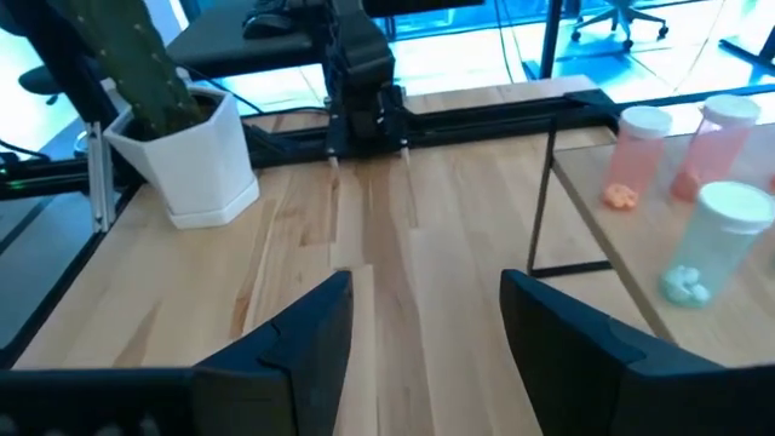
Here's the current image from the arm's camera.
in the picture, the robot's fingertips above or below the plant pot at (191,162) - below
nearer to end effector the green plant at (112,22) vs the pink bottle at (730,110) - the pink bottle
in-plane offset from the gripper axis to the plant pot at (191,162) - 243 mm to the left and 42 mm down
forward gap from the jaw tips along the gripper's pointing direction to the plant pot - 342 mm
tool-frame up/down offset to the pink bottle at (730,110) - 36 mm up
